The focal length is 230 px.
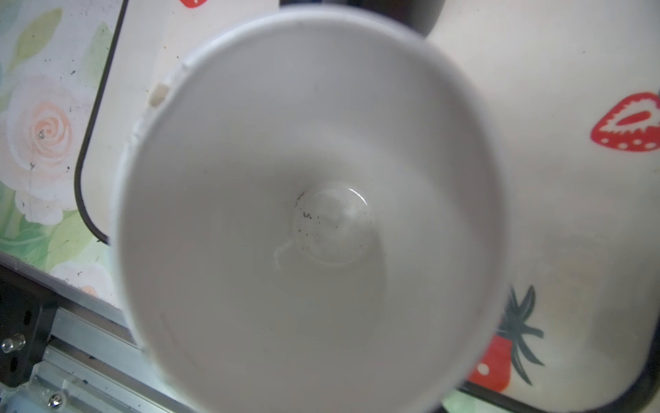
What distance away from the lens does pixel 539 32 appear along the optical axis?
0.14 metres

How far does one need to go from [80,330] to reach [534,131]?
1.114 feet

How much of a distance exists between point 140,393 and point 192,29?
0.25m

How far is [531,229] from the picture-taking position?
5.25 inches

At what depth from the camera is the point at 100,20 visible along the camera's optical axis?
18.2cm

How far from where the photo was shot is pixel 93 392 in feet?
0.58

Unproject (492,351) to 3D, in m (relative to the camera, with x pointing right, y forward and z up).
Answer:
(0.098, 0.133, -0.071)

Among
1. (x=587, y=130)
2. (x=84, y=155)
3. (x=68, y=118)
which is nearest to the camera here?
(x=587, y=130)

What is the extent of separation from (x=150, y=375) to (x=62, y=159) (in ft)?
0.57

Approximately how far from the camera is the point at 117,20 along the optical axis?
0.16m

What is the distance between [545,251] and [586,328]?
44mm

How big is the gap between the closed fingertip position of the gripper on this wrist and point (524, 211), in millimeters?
136

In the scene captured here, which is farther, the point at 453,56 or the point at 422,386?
the point at 453,56

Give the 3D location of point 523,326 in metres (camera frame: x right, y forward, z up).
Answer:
(0.115, 0.132, -0.058)

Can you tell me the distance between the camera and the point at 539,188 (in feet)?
0.44

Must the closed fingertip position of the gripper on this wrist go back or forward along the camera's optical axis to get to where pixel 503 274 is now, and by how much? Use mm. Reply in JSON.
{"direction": "back", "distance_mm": 54}

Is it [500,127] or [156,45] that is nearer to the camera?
[500,127]

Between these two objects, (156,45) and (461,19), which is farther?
(156,45)

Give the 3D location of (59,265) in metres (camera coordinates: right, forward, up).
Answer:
(-0.208, 0.182, -0.034)

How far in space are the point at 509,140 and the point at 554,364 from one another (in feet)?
0.40

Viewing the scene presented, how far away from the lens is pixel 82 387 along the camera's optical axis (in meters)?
0.18

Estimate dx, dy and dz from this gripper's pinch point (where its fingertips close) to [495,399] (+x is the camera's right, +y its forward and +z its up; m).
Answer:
(0.093, 0.028, -0.039)

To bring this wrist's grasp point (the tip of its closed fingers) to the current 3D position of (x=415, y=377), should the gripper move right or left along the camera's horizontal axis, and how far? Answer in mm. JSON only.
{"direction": "right", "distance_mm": 20}

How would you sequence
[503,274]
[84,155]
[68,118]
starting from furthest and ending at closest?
[68,118]
[84,155]
[503,274]

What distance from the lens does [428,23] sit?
13.3 centimetres

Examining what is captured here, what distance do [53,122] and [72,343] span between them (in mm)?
165

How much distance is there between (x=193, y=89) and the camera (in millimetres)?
51
